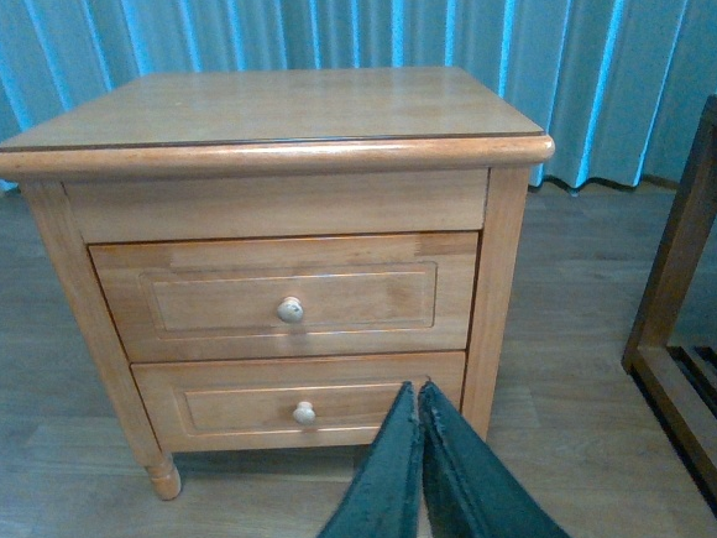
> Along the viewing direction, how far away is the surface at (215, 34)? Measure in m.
Measured from the camera, the surface at (215, 34) is 1.476 m away.
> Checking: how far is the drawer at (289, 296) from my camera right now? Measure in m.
The drawer at (289, 296) appears at a camera distance of 0.495 m.
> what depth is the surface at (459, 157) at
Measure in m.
The camera is separated from the surface at (459, 157) by 0.414 m.
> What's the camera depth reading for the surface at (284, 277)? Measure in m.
The range from the camera to the surface at (284, 277) is 0.483 m.
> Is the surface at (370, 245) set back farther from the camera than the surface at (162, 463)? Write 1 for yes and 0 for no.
0
